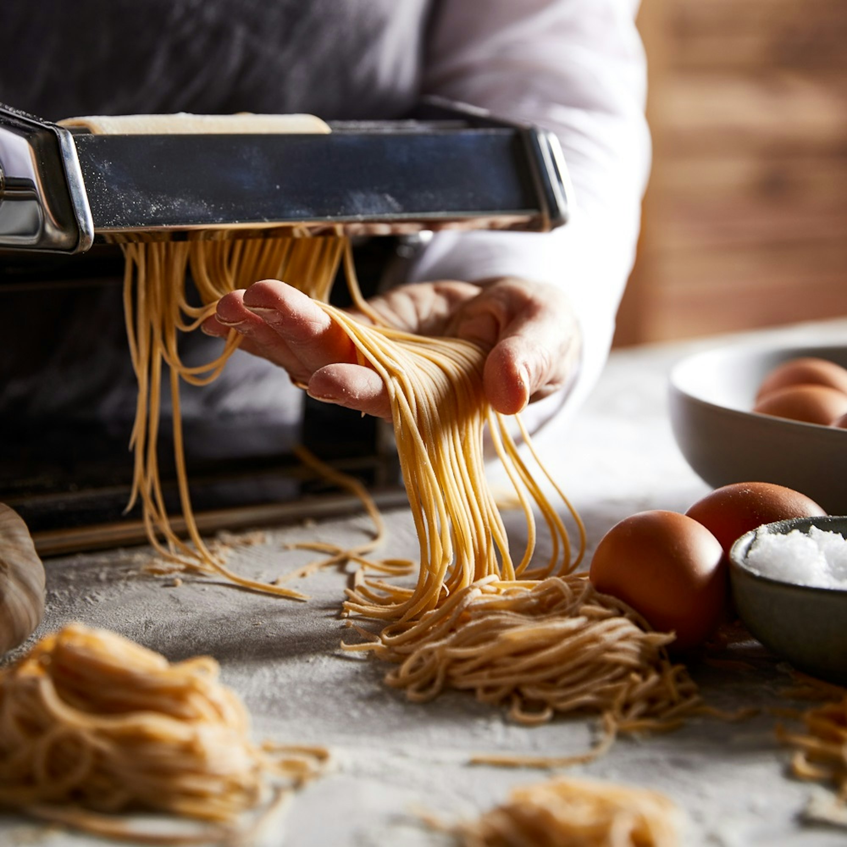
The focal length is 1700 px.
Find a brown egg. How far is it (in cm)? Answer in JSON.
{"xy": [664, 572], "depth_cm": 63.5}
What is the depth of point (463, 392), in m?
0.712
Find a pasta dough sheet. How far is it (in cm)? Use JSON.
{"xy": [199, 124], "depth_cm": 70.0}
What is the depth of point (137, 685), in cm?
57.1
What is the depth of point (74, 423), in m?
0.889
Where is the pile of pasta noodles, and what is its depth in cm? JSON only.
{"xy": [542, 656], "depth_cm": 62.0}
